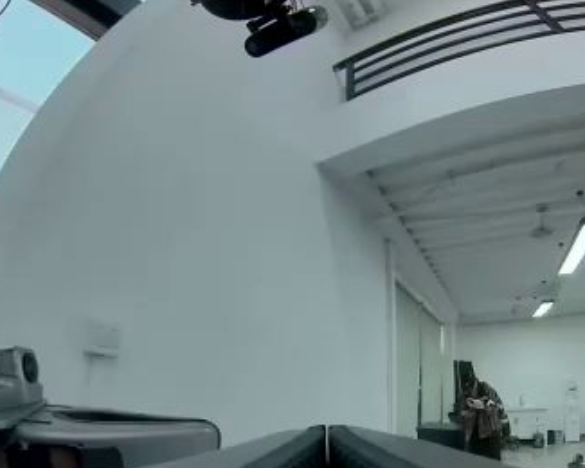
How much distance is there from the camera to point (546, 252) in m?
2.516

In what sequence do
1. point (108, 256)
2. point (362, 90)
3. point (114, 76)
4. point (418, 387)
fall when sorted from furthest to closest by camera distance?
point (418, 387), point (362, 90), point (114, 76), point (108, 256)

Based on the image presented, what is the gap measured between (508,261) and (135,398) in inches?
153.90

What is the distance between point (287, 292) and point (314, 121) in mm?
1204

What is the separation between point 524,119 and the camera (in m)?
1.095

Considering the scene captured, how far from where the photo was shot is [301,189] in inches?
58.96

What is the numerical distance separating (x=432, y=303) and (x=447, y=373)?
5.681ft

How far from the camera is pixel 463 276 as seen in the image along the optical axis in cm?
346.8

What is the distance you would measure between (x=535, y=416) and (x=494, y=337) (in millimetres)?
1793

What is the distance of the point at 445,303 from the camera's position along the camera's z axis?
169.50 inches

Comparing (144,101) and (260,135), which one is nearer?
(144,101)

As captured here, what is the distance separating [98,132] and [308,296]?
1.070 metres

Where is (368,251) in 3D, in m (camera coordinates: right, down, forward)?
(0.577, 0.121, 2.045)

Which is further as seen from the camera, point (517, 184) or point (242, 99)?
point (517, 184)

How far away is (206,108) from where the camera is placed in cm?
110.1

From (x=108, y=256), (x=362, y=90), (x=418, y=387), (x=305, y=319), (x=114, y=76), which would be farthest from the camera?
(x=418, y=387)

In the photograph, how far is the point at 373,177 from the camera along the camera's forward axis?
6.814 ft

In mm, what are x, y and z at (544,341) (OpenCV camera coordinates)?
(4766, 1806, 3631)

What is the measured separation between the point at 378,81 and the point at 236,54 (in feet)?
3.443

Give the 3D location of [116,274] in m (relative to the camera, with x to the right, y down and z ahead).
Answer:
(-0.480, 0.091, 0.683)

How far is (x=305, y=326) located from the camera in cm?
123.5

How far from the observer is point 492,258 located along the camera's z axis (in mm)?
2869

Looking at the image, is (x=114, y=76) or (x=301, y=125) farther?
(x=301, y=125)
